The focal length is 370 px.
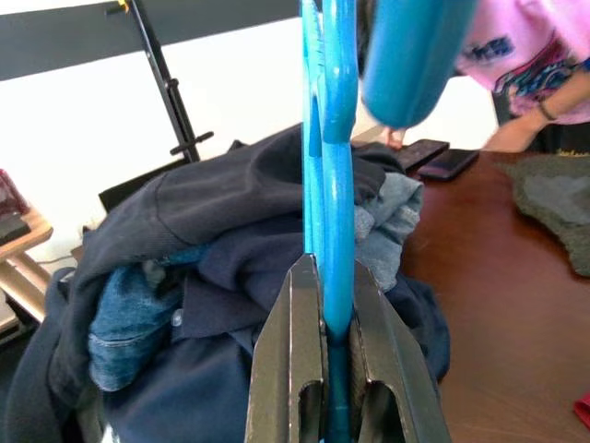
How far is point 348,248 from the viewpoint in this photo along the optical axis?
0.071 metres

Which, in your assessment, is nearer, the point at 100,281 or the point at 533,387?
the point at 100,281

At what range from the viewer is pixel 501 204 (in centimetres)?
52.6

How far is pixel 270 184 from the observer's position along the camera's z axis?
21.7 centimetres

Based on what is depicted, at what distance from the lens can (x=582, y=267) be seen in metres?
0.376

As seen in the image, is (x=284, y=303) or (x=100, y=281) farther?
(x=100, y=281)

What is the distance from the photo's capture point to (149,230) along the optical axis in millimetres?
201

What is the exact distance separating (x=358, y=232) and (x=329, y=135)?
170 millimetres

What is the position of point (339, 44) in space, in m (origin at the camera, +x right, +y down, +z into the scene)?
(0.009, -0.031, 0.067)

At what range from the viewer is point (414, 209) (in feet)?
1.158

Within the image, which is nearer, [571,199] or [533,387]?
[533,387]

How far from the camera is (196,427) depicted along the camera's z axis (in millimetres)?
204

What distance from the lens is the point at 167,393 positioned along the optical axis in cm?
20.8

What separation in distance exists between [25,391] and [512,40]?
0.892 meters

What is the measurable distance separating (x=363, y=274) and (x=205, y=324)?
14.7 cm

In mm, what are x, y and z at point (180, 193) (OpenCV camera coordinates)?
(-70, -14, 230)

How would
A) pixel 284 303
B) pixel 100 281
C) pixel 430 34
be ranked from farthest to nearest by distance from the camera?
pixel 100 281 → pixel 284 303 → pixel 430 34

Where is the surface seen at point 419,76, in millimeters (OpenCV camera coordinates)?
(20, -22, 58)

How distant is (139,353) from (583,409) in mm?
306

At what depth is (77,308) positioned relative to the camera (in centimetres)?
20.9

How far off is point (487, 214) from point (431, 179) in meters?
0.146

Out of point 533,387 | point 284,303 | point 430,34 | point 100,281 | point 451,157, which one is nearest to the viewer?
point 430,34

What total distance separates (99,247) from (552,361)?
349 mm
